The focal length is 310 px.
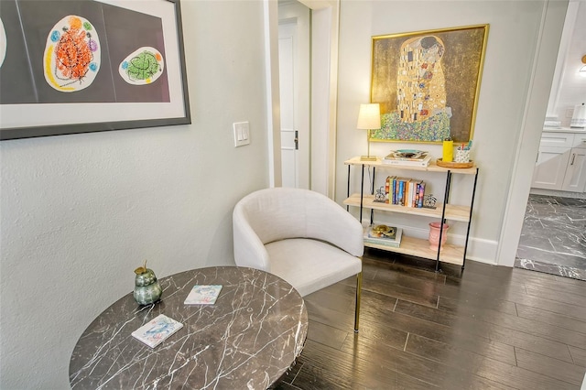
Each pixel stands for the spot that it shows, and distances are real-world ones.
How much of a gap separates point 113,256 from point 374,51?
252cm

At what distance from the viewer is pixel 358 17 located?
8.84 ft

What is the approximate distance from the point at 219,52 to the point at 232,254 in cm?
110

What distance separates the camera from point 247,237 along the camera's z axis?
1.48 m

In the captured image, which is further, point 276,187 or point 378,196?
point 378,196

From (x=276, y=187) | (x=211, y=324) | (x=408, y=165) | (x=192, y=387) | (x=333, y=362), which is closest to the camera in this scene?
(x=192, y=387)

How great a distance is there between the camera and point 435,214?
2.45m

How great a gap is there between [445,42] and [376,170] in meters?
1.16

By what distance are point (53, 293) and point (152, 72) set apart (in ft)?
2.85

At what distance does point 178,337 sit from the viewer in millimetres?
967

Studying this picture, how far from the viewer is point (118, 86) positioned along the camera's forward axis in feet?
3.66

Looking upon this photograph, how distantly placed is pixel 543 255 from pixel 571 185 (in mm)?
2122

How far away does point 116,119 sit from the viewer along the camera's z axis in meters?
1.12

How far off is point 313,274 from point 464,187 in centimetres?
178

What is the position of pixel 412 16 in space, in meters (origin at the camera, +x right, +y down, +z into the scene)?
(0.96, -1.44, 2.50)

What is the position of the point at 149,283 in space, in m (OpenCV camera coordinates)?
(-0.51, 0.31, 1.10)

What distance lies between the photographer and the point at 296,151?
324 centimetres

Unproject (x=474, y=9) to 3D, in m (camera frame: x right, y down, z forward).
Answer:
(1.35, -1.38, 2.31)

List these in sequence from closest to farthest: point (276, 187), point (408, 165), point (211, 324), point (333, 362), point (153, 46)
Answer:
point (211, 324), point (153, 46), point (333, 362), point (276, 187), point (408, 165)

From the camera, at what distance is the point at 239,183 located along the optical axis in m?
1.83

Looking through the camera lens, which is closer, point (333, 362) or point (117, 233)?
point (117, 233)

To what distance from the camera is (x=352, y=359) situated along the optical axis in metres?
1.66

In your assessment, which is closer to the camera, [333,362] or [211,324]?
[211,324]
